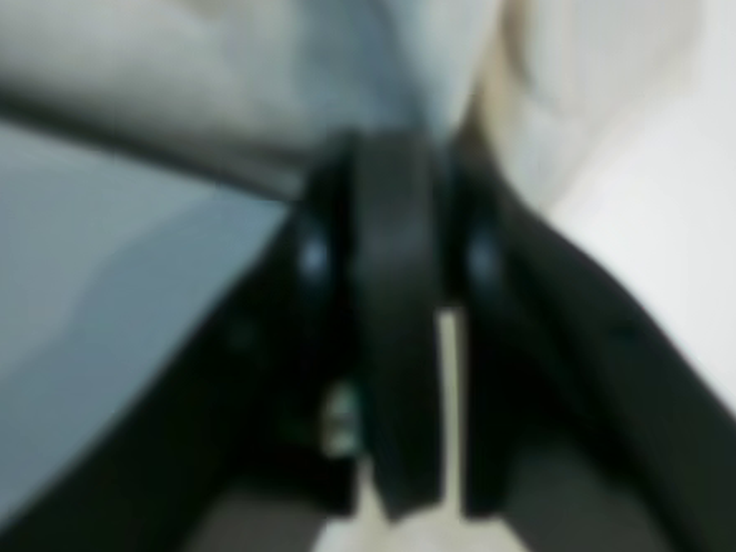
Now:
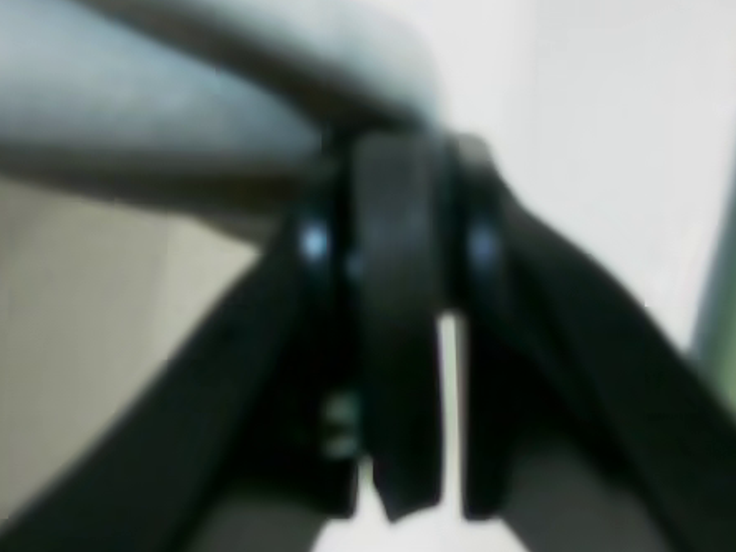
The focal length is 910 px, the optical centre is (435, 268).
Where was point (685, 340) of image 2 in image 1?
out of view
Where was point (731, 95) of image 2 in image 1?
out of view
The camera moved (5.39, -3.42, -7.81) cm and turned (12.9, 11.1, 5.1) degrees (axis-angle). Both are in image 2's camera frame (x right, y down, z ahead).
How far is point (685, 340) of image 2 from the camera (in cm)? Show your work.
Same point in image 1: out of view, so can't triangulate
Depth ≈ 27.5 cm
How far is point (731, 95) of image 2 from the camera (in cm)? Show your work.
Same point in image 1: out of view, so can't triangulate
Depth ≈ 28.2 cm
